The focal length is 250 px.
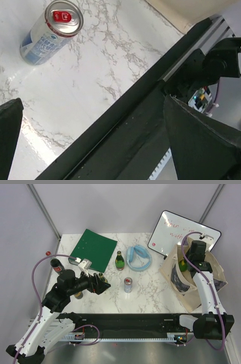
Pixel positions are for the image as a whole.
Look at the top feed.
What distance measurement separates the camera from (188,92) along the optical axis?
59.9 centimetres

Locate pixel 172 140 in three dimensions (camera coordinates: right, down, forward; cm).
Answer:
(2.7, 2.6, 13.7)

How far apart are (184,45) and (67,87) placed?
36.8cm

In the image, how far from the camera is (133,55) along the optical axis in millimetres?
546

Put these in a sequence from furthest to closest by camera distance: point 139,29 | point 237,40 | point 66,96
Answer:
point 139,29 → point 237,40 → point 66,96

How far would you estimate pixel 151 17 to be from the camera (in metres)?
0.61

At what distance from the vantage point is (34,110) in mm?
392

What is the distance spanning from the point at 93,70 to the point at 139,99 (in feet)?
0.41

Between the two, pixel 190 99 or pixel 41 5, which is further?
pixel 190 99

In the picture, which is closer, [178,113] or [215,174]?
[215,174]

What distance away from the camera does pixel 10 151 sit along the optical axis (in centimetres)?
12.6

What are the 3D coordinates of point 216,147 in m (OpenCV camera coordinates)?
(0.031, 0.019, 0.087)

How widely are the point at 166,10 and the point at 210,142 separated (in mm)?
582

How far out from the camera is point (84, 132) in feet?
1.45

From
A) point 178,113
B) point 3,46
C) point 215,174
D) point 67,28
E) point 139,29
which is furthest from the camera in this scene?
point 139,29

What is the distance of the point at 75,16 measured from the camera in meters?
0.32

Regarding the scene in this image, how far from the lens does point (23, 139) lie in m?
0.37

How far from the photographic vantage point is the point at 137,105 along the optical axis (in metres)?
0.52

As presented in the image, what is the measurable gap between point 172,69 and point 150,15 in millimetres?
142

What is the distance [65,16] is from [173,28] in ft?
1.34

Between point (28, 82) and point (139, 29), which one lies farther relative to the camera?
point (139, 29)

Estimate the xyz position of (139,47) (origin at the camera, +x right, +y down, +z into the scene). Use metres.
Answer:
(0.042, -0.096, 0.564)

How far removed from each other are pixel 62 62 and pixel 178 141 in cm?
34.9
